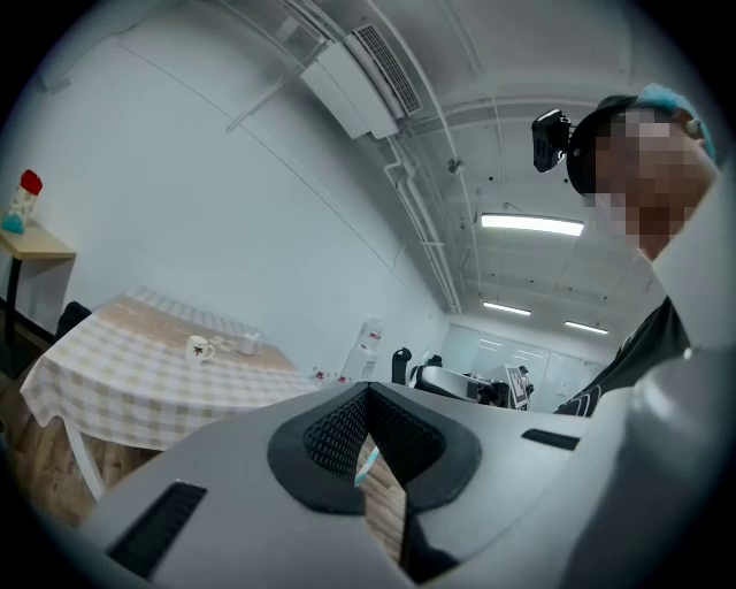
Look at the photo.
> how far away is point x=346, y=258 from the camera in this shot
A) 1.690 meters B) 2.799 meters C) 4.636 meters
A
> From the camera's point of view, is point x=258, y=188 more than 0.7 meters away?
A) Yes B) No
A
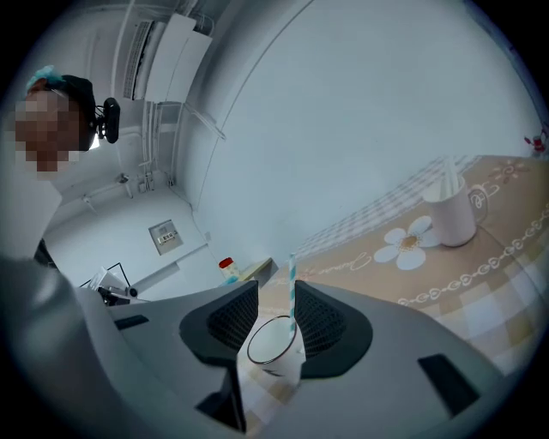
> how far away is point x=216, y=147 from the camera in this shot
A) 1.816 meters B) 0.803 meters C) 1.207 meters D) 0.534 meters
C
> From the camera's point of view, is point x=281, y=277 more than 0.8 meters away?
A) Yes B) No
B
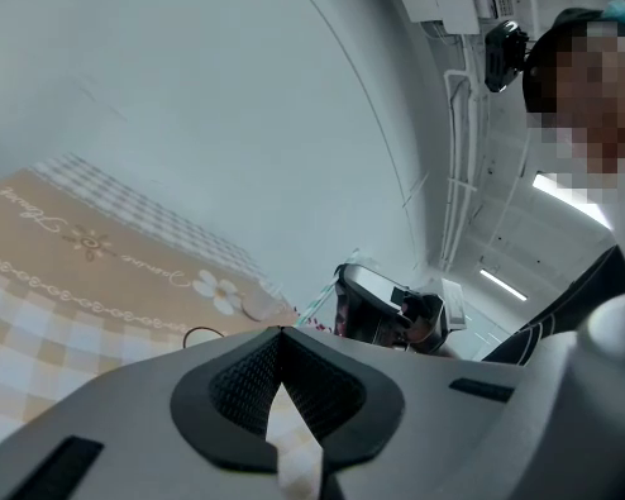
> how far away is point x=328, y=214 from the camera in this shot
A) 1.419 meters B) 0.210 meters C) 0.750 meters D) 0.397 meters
A
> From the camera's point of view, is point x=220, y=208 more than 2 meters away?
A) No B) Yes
A
